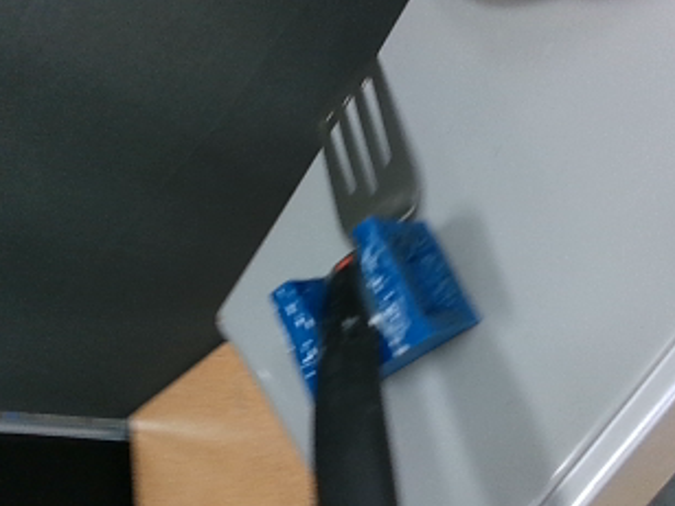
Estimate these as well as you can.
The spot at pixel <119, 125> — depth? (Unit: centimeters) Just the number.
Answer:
46.7
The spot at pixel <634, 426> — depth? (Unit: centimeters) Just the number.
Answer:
18.6
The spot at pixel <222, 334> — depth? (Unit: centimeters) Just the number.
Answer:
71.4
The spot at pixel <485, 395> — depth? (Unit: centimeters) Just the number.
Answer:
21.8
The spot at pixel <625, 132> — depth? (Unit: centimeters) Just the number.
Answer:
20.6
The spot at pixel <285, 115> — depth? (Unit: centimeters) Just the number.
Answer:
50.1
